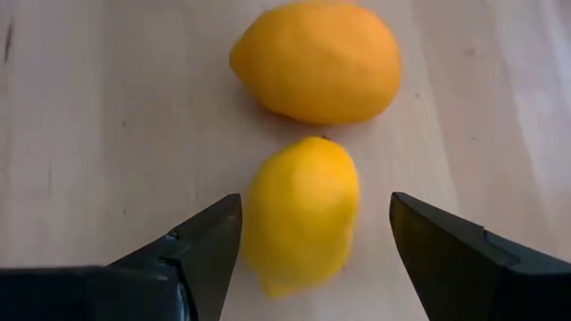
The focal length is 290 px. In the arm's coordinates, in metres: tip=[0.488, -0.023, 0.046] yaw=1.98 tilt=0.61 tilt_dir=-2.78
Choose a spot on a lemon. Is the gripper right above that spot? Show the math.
Lemon: pixel (301, 215)
Spot straight below the gripper: (312, 208)
Offset right in the picture: about -0.004 m
Offset up in the picture: about -0.002 m
Picture right, in the arm's axes = (cos(yaw), sin(yaw)) = (cos(1.98), sin(1.98)) = (-0.398, 0.917)
Picture up, in the arm's axes = (-sin(yaw), cos(yaw)) = (-0.917, -0.398)
Move = offset right * picture right + offset up * picture up = -0.004 * (-0.398, 0.917) + (-0.002) * (-0.917, -0.398) = (0.003, -0.003) m
Target = tip + move = (0.488, -0.023) + (0.003, -0.003) = (0.491, -0.026) m
Length of the move = sqrt(0.003^2 + (-0.003)^2) = 0.004 m
Lined up (within 0.02 m)? 0.004 < 0.02, so yes
